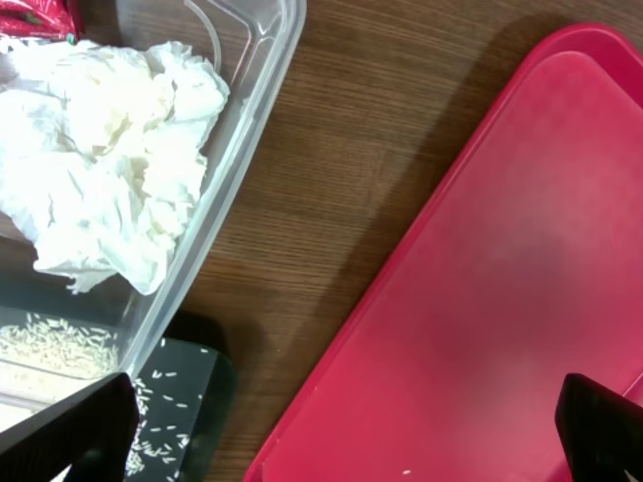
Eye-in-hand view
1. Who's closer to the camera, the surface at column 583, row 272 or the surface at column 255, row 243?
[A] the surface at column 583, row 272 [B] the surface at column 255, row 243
B
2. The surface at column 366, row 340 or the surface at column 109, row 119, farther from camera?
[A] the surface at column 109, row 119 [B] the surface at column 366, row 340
B
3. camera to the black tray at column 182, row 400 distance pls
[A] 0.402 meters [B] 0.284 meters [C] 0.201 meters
B
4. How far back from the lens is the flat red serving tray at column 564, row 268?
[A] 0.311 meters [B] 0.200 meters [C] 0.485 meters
A
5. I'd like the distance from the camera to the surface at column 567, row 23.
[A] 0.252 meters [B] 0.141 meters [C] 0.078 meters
A
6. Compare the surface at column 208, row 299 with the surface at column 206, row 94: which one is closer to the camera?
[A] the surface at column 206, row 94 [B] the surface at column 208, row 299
A
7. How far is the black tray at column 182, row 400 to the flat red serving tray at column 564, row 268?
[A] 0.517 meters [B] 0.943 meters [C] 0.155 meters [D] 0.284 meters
D
